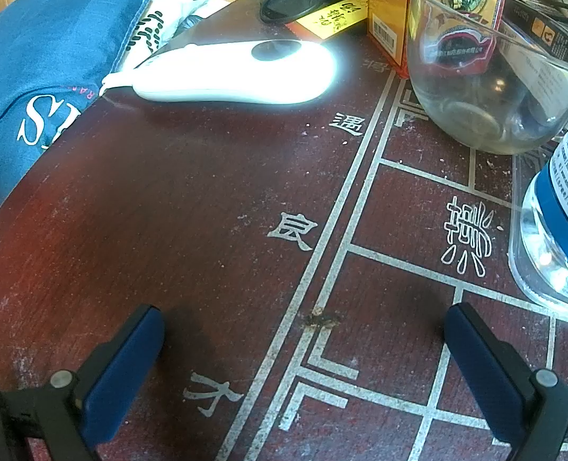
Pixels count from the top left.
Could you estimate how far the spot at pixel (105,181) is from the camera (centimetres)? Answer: ~16.5 centimetres
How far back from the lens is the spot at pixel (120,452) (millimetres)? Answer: ~91 millimetres
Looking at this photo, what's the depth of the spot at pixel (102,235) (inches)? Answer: ~5.7 inches
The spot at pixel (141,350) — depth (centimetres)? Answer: ~9.6 centimetres
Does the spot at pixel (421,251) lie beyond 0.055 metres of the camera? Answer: Yes
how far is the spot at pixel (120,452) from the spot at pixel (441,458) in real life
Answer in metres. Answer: ~0.120 metres
